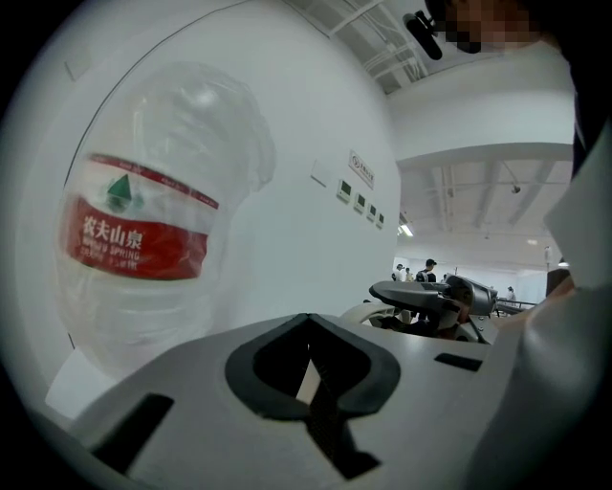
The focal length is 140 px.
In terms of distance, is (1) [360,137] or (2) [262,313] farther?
(1) [360,137]

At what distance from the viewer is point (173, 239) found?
0.113m

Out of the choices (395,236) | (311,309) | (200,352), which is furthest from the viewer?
(395,236)

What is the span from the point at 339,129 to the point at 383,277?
968mm

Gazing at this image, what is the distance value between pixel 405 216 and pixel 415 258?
2.091 metres

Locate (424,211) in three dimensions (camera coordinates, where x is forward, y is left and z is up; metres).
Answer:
(3.946, -3.837, 1.112)

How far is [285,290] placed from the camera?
18.39 inches

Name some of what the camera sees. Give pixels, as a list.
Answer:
- big water bottle (143, 254)

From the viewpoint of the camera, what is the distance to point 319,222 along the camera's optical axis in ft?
1.808

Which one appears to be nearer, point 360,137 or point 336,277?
point 336,277

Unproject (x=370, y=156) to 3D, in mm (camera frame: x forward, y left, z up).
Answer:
(804, -405, 570)

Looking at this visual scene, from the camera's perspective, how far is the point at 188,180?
0.114m

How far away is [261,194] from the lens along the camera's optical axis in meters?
0.402

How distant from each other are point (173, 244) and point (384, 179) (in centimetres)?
117.9

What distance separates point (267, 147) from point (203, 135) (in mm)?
99

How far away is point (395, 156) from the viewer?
1.117m

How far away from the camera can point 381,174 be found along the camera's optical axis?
0.893m

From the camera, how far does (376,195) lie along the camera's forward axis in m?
0.841
